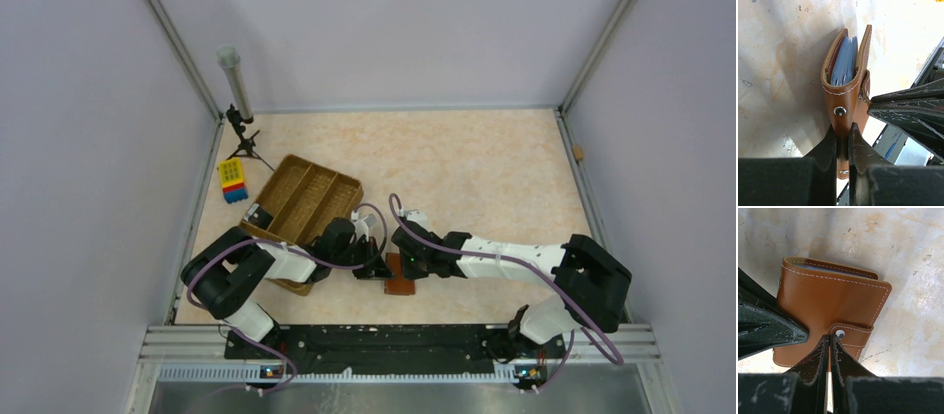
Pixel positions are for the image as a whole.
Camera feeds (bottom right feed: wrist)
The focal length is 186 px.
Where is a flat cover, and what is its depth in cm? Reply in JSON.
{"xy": [824, 298], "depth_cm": 13.4}
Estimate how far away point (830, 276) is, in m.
0.12
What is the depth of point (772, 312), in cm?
12.9
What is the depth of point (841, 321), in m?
0.15
